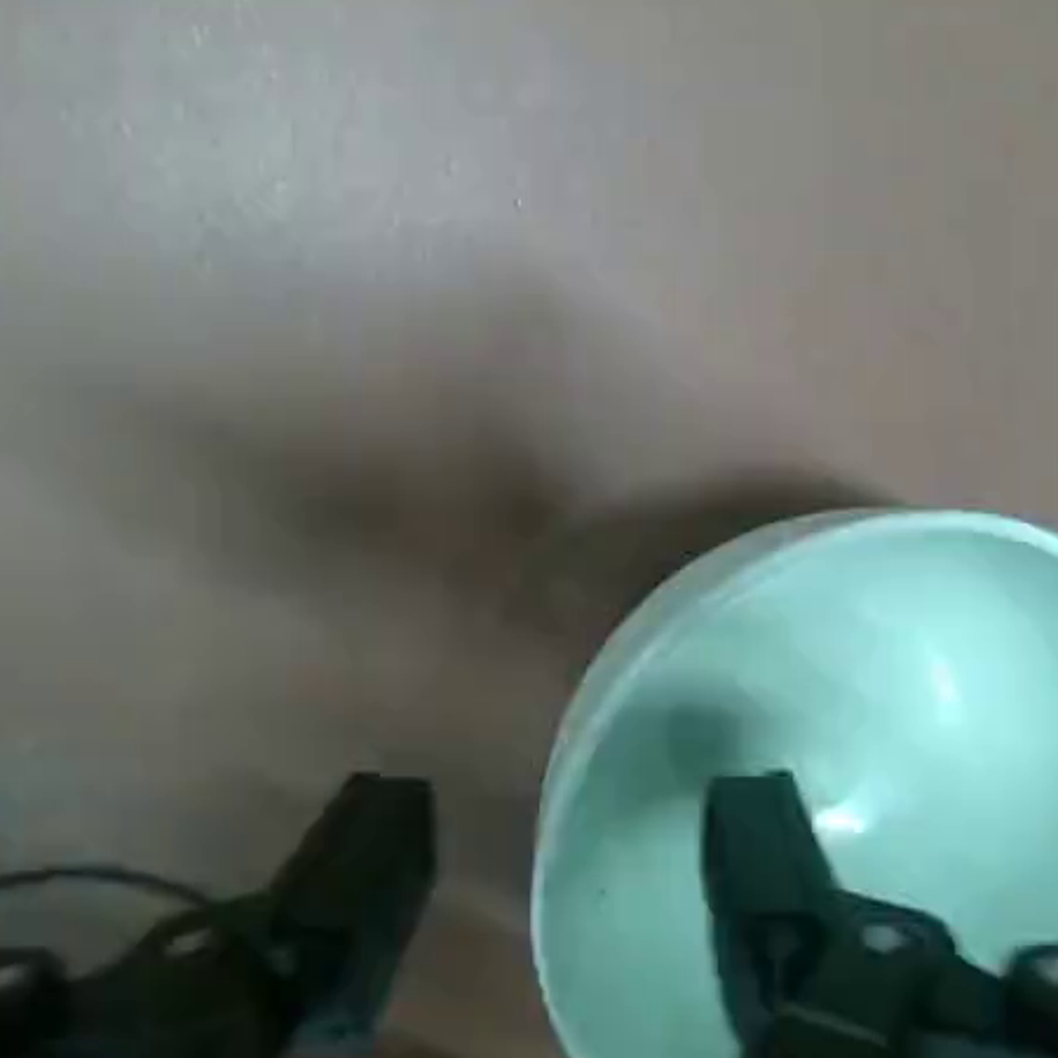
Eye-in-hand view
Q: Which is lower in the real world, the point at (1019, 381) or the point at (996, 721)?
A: The point at (1019, 381).
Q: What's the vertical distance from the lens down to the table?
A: 172 mm.
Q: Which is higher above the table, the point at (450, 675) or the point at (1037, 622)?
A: The point at (1037, 622).
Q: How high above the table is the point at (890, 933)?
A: 94 mm.
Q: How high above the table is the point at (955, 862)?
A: 25 mm.
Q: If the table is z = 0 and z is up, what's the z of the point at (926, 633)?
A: 18 mm.
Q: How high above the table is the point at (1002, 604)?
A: 28 mm.
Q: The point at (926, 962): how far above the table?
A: 99 mm.
